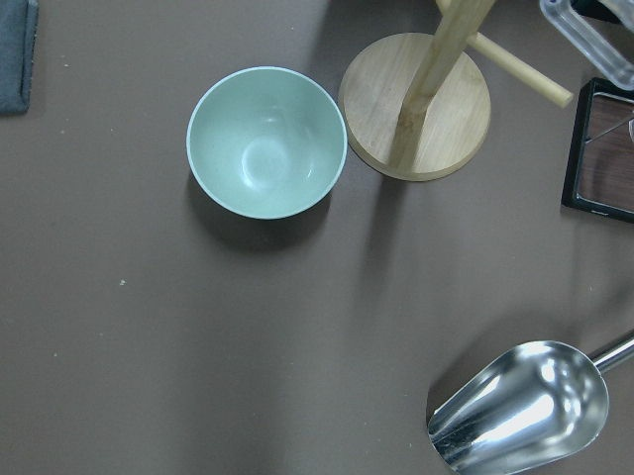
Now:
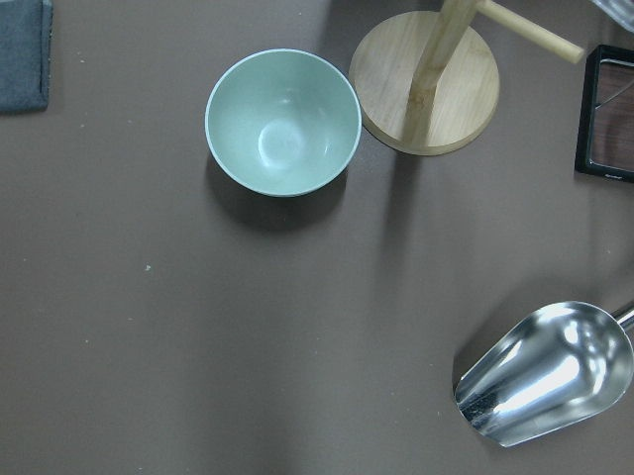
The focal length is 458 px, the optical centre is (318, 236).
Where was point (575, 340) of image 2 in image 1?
[551, 379]
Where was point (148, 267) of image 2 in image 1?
[123, 282]
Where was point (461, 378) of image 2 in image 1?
[435, 410]
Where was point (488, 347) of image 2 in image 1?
[466, 380]
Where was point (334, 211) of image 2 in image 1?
[316, 233]
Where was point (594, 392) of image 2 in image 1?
[567, 433]
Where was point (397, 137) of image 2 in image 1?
[384, 160]
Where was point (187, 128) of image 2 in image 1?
[170, 140]
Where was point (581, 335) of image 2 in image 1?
[557, 374]
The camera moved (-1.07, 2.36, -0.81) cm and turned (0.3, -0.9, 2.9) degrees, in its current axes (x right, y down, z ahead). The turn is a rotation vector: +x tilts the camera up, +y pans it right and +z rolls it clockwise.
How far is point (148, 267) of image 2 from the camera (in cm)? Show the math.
Same point in image 1: (123, 282)
Lens distortion: small
With the camera's turn undone = (123, 282) rotated by (-0.3, 0.9, -2.9) degrees = (134, 294)
Parallax in y = 294 - 267 = 27 px
Pixels from centre = 294 - 236 = 58 px
Depth = (focal length * move down - pixels from centre * move ahead) / parallax = (458 * 2.36 - 58 * (-0.81)) / 27 = (1080.88 - (-46.98)) / 27 = 1127.86 / 27 = 41.8 cm
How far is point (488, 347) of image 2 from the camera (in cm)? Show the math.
Same point in image 1: (466, 380)
Lens distortion: small
With the camera's turn undone = (466, 380) rotated by (-0.3, 0.9, -2.9) degrees = (481, 376)
Parallax in y = 376 - 347 = 29 px
Pixels from centre = 376 - 236 = 140 px
Depth = (focal length * move down - pixels from centre * move ahead) / parallax = (458 * 2.36 - 140 * (-0.81)) / 29 = (1080.88 - (-113.4)) / 29 = 1194.28 / 29 = 41.2 cm
